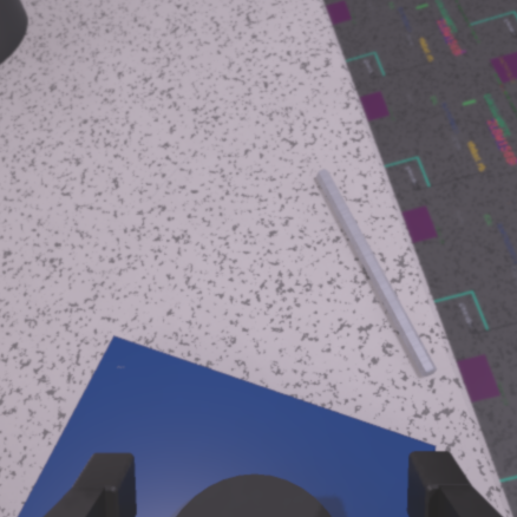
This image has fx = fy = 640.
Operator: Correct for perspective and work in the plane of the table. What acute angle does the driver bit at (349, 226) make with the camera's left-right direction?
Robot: 70°
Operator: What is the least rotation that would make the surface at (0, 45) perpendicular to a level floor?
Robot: 7°
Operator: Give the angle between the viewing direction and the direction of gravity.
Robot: 33°
